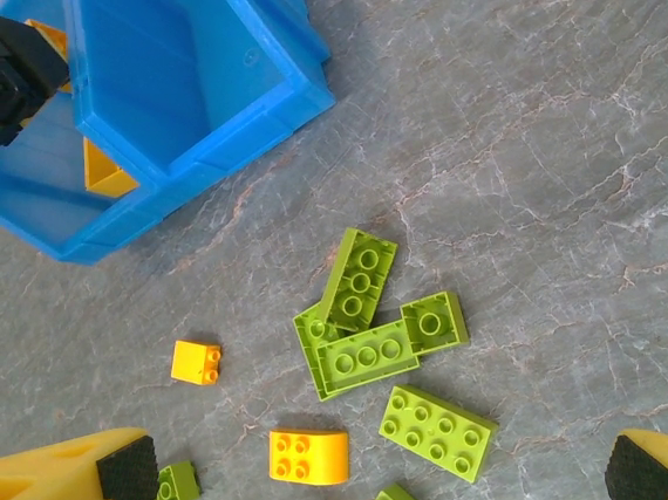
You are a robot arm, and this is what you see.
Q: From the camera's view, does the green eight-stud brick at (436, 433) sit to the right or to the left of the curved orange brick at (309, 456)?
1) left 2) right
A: 2
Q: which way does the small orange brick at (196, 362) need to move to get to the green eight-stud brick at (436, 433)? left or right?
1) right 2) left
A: 1
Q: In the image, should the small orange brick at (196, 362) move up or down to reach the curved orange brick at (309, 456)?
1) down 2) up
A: 1
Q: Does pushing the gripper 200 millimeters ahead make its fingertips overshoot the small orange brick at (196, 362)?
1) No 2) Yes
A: 1
